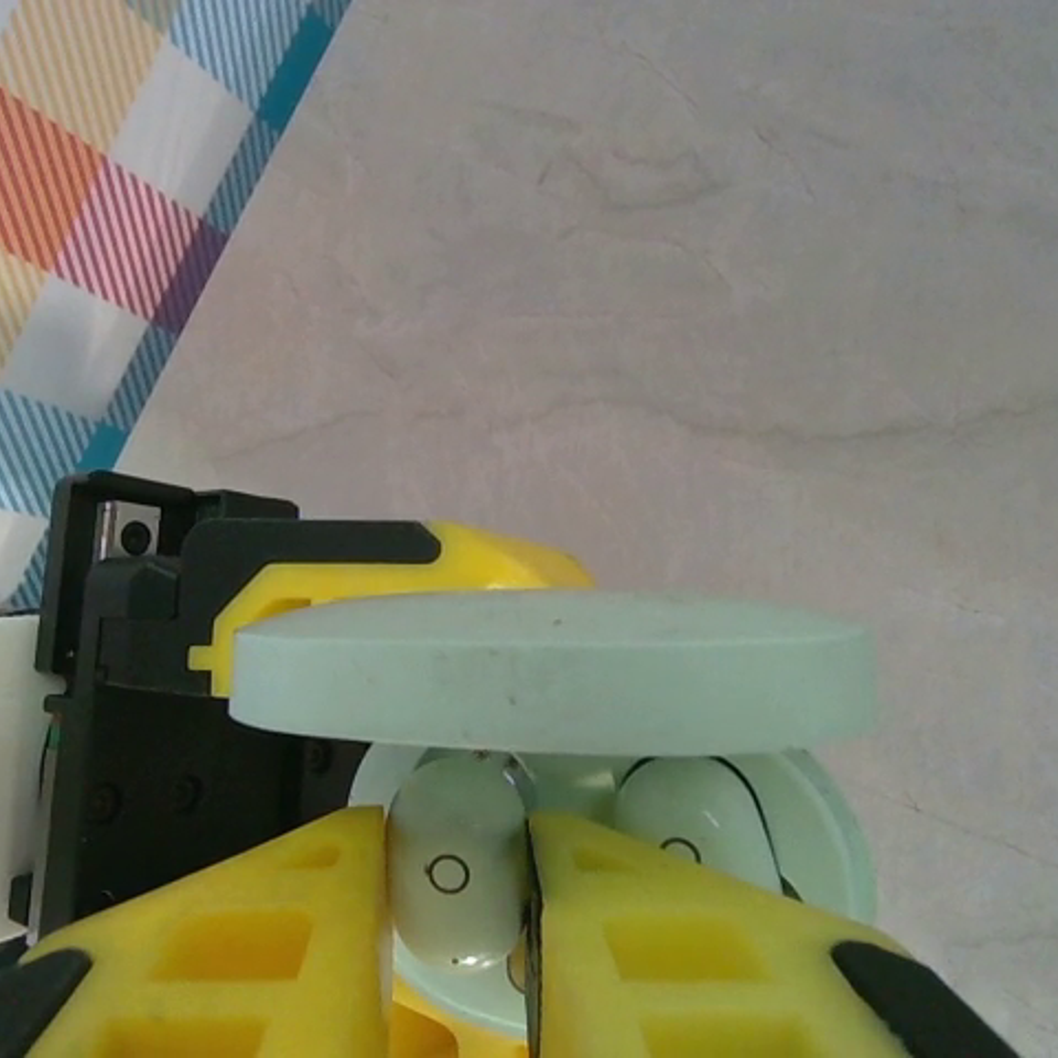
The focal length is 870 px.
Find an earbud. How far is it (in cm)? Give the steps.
Location: (691, 805)
Endpoints: (625, 779), (765, 834)
Size in pixels = √((765 - 625)² + (834 - 779)²) = 150 px
True size ≈ 1.4 cm
Distance = focal length · true size / size in pixels = 870 · 1.4 / 150 = 8.1 cm
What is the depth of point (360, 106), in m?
0.568
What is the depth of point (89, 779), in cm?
12.8
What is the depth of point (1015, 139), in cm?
35.9
